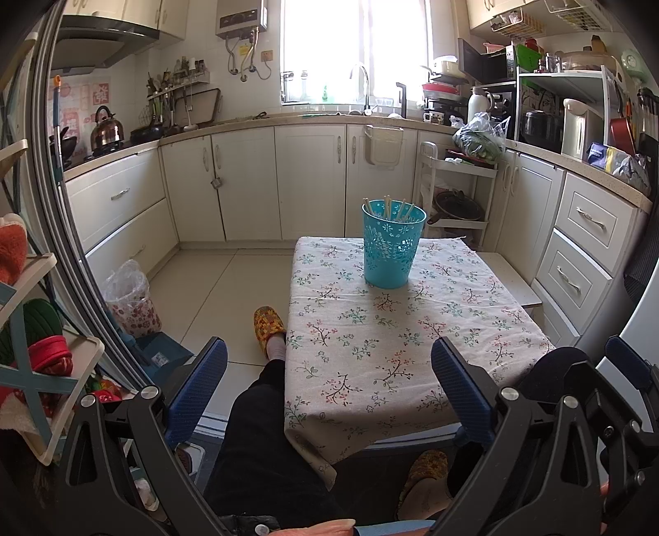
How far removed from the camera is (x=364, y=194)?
4.326 feet

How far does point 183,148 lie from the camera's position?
3.866 feet

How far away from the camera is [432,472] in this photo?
429mm

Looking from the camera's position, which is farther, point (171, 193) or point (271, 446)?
point (171, 193)

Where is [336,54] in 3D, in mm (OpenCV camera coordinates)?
(65, -1525, 1331)

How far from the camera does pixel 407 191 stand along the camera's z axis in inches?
50.74

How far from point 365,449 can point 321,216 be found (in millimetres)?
1160

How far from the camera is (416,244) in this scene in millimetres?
484

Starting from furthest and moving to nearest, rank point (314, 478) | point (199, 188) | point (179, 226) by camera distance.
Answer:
point (179, 226) → point (199, 188) → point (314, 478)

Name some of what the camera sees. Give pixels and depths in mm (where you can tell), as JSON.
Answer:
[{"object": "shelf rack", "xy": [22, 344]}, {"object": "teal perforated holder", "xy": [393, 243], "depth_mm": 465}, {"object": "bagged bin", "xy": [130, 299], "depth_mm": 766}, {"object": "floral cloth", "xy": [396, 346], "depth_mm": 394}]

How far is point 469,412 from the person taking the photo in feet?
0.23

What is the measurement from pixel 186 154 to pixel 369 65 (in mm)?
1382

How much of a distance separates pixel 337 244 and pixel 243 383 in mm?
568

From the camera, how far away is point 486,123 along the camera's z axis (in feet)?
2.81

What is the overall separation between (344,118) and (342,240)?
0.77 m

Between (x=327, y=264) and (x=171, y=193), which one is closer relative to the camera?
(x=327, y=264)

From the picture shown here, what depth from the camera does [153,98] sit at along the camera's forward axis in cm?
124.9

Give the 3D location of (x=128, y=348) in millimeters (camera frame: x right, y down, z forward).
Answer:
(-618, 250, 578)
